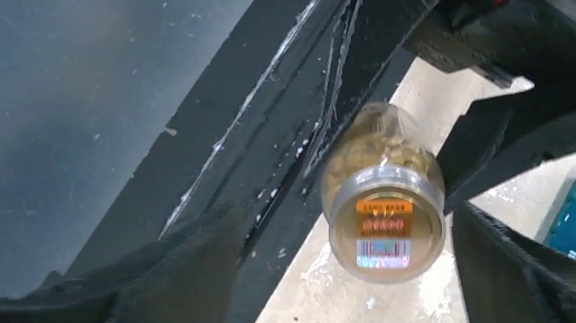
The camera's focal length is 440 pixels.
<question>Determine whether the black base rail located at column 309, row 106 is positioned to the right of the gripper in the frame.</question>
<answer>No.</answer>
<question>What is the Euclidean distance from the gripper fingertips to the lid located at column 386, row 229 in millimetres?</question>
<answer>15</answer>
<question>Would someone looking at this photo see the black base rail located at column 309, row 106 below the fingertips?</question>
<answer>No.</answer>
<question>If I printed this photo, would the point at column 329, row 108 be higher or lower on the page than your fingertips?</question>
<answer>Higher.</answer>
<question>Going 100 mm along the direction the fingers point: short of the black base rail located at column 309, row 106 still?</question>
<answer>Yes.</answer>
